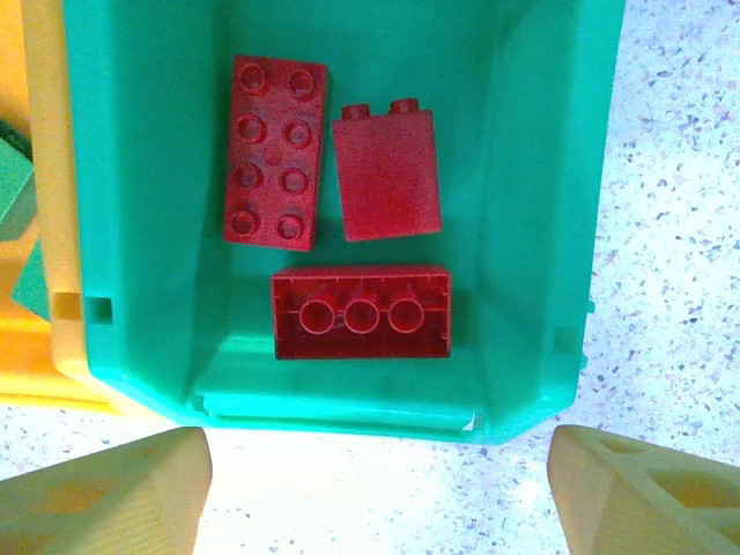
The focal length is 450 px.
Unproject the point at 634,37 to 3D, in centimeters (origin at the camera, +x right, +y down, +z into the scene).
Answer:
(9.6, -9.0, 16.4)

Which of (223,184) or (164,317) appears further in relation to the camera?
(223,184)

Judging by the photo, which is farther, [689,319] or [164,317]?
[689,319]

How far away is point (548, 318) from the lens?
0.11 metres

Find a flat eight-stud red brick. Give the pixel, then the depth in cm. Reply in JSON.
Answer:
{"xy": [279, 154], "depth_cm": 15.3}

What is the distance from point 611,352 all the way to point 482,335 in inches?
2.37

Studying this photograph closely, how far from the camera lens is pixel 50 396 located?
0.531ft

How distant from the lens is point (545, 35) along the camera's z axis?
12.1cm

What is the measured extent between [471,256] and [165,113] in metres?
0.12

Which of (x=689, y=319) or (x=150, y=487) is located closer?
(x=150, y=487)

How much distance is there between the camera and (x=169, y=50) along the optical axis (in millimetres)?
120

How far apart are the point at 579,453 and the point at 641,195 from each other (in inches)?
5.24

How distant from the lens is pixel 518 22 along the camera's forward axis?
0.482 feet

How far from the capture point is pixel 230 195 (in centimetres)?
15.7

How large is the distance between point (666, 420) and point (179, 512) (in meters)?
0.20

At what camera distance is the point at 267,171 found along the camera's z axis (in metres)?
0.16

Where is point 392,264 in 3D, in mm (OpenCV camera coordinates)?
(8, -7, 181)

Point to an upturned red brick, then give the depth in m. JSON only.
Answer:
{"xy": [361, 316], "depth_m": 0.165}

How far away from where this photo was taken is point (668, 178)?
17.3 centimetres
